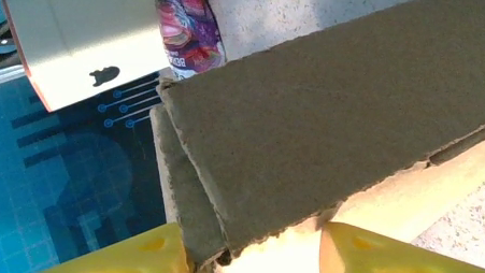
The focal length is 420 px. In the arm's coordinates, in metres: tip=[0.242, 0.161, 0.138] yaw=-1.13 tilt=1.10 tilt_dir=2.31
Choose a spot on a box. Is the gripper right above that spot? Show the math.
Box: pixel (371, 120)
Going straight down, the gripper lands at: (258, 244)
Error right in the picture: about -0.005 m, ignoring height (the point only appears right of the landing spot because of the viewpoint)
Error up in the picture: about 0.020 m
Picture right, in the arm's axes = (cos(yaw), sin(yaw)) = (cos(-1.13), sin(-1.13)) = (0.427, -0.904)
Picture up, in the arm's axes = (-sin(yaw), cos(yaw)) = (0.904, 0.427)
Move = error right * picture right + error up * picture up = -0.005 * (0.427, -0.904) + 0.020 * (0.904, 0.427) = (0.016, 0.013) m
Goal = tip + move = (0.242, 0.161) + (0.016, 0.013) = (0.258, 0.174) m
Distance to move = sqrt(0.016^2 + 0.013^2) = 0.021 m
Lined up (within 0.02 m)? 0.021 >= 0.02, so no
